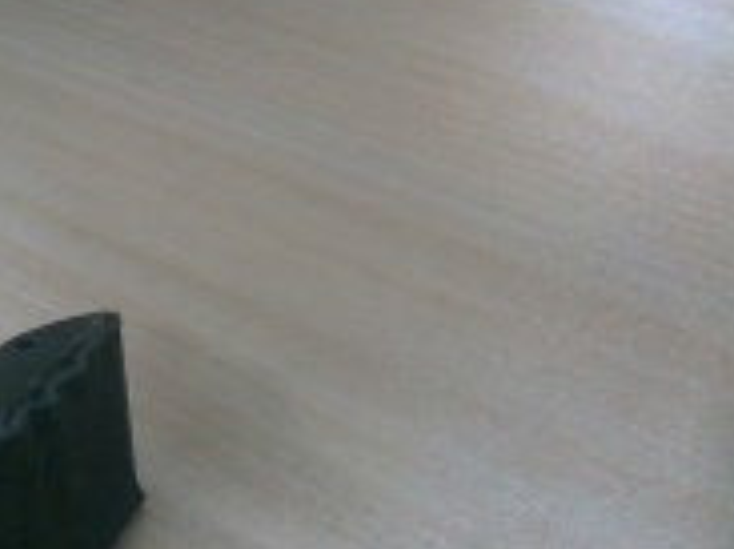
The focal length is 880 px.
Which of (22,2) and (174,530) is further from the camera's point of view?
(22,2)

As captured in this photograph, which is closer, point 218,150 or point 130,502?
point 130,502

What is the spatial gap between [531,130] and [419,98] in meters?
0.019

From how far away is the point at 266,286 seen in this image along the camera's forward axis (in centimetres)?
12.1

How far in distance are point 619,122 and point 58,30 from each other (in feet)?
0.311

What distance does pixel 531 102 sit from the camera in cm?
13.9

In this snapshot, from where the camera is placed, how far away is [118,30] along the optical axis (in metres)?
0.150

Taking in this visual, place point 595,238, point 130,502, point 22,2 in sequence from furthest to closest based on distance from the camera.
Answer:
1. point 22,2
2. point 595,238
3. point 130,502

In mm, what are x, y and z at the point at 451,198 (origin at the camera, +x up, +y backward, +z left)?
(11, -128, -12)

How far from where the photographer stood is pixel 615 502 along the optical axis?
0.103 m

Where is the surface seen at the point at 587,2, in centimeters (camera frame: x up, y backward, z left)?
(4.7, -15.1, -3.8)

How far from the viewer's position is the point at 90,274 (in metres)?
0.123

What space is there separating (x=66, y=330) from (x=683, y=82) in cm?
10.5

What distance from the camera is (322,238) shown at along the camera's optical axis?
125 millimetres

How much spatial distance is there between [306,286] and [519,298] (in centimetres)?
2.9

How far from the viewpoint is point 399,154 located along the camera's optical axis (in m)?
0.133

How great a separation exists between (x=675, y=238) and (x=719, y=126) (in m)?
0.024

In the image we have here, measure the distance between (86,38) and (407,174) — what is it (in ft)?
0.201

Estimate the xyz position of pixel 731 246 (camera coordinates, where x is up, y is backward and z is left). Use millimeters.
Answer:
(4, -123, -52)

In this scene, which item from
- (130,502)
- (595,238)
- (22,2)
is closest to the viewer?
(130,502)

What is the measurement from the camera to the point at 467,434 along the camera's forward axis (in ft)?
0.355

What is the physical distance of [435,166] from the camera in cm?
13.2

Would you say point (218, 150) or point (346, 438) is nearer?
point (346, 438)
